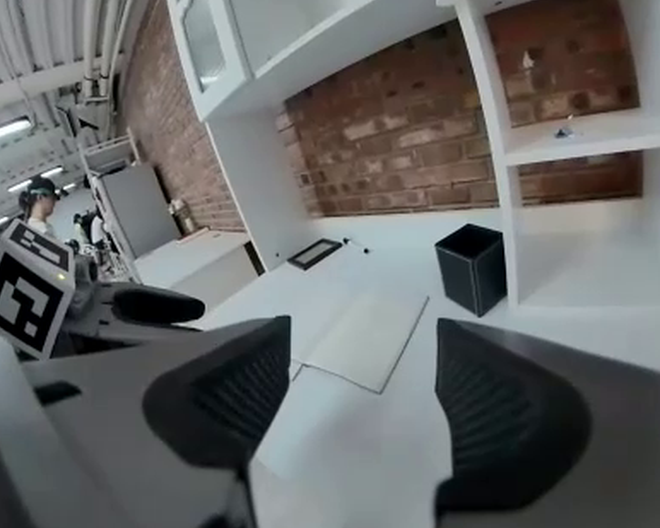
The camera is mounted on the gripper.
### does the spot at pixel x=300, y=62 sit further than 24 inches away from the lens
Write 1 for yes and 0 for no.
0

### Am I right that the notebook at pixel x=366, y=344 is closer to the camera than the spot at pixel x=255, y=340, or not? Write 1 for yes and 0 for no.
0

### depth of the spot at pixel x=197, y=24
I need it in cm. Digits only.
45.8

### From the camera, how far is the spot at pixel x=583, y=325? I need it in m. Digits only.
0.289

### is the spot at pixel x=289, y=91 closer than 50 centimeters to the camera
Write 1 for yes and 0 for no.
0

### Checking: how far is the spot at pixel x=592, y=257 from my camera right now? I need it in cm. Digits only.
34.9

